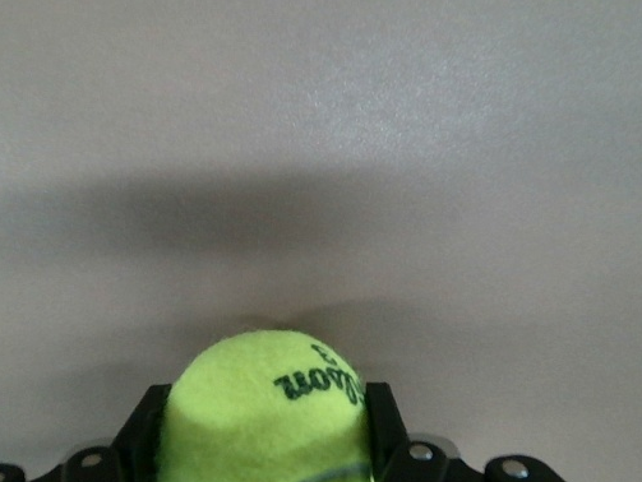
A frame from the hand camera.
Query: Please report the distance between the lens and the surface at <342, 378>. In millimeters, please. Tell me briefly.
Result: Roughly 138 mm from the viewpoint.
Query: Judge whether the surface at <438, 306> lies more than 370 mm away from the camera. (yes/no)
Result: No.
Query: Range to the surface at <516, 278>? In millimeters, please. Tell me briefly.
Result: I'd say 177 mm.
